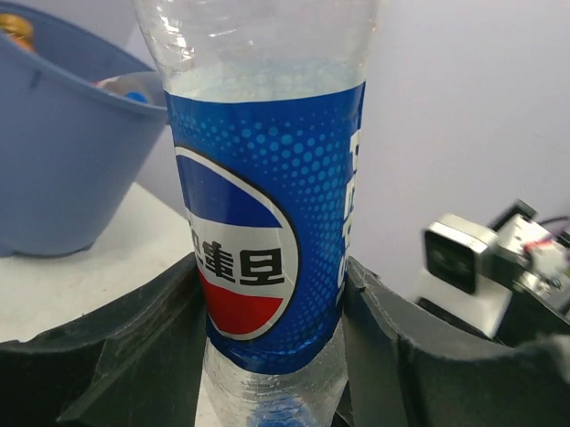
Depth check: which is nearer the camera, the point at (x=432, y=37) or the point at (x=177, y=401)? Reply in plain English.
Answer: Weighing the point at (x=432, y=37) against the point at (x=177, y=401) for camera distance, the nearer is the point at (x=177, y=401).
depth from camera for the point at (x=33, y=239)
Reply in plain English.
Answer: From where the picture was taken, the point at (x=33, y=239) is about 51 centimetres away.
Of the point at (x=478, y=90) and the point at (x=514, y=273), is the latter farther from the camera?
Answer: no
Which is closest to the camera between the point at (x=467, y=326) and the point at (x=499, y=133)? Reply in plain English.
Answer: Looking at the point at (x=467, y=326) and the point at (x=499, y=133), the camera sits closer to the point at (x=467, y=326).
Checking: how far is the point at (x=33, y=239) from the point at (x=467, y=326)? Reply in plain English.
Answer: The vector from the point at (x=33, y=239) to the point at (x=467, y=326) has a length of 51 centimetres.
